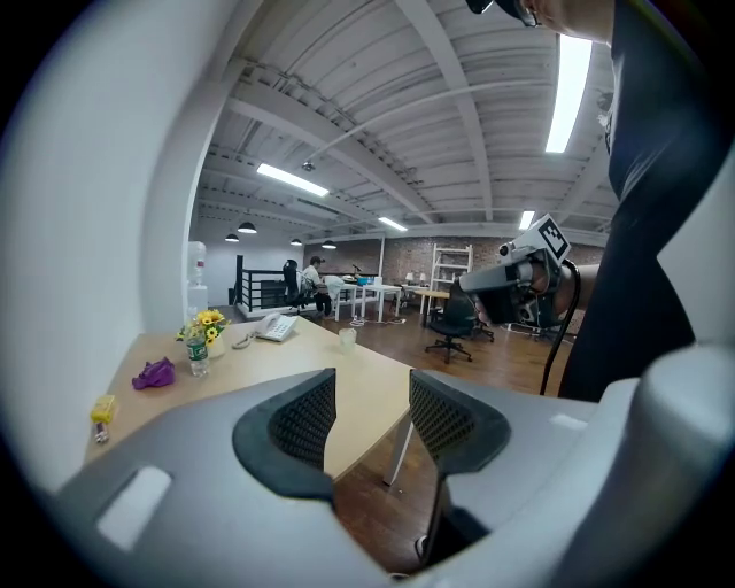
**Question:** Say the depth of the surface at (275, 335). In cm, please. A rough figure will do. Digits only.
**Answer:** 78

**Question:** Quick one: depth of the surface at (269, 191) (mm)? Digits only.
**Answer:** 3659

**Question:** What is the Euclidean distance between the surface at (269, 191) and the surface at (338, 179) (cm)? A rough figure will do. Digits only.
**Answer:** 192

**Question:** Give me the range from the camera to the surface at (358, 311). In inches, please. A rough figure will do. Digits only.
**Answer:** 177

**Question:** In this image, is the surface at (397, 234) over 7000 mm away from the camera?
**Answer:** No

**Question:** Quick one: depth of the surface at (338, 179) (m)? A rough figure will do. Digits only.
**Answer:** 3.25

